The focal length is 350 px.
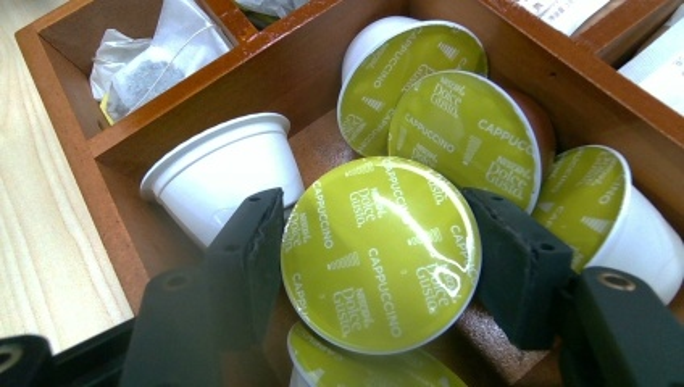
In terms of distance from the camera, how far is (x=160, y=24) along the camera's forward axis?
0.13 metres

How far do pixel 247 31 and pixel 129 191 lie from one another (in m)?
0.06

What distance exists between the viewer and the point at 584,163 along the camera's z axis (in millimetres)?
96

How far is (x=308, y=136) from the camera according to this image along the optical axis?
0.496 feet

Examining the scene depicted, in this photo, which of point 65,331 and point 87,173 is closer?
point 87,173

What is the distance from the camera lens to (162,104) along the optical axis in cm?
10.5

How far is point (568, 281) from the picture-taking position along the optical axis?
0.217 feet

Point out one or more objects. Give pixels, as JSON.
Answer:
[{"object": "green-lidded cappuccino capsule", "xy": [379, 255]}]

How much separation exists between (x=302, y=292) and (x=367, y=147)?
0.07 metres

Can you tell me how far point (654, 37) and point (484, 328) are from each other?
0.335 feet

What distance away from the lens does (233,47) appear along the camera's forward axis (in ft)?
0.38

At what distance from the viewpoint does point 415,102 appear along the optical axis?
0.367 feet

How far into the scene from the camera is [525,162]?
3.54 inches

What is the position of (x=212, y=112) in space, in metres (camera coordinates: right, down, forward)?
(-0.042, -0.026, 0.114)

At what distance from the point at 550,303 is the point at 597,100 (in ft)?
0.19

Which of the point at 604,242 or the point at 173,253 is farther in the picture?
the point at 173,253

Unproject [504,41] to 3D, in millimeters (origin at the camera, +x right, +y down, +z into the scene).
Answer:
(49, -46, 105)

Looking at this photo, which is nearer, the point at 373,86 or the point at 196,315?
the point at 196,315
